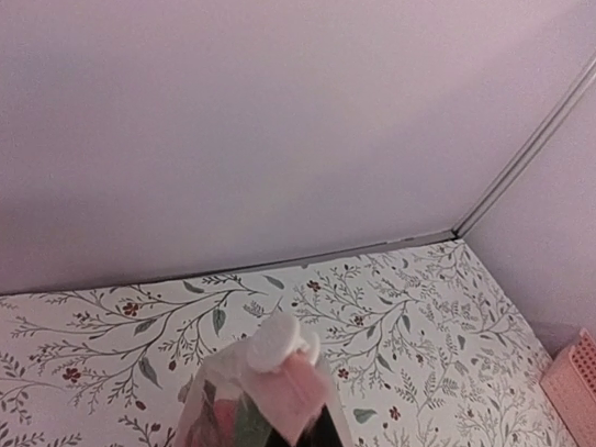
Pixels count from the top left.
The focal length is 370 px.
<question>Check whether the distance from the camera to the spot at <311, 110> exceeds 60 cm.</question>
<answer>no</answer>
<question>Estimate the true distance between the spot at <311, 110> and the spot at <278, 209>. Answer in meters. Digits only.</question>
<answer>0.130</answer>
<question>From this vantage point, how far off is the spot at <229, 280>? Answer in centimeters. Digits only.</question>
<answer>42.9</answer>
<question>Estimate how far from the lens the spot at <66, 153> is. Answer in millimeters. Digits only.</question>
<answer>226</answer>
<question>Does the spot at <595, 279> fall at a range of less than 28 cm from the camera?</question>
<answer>no</answer>
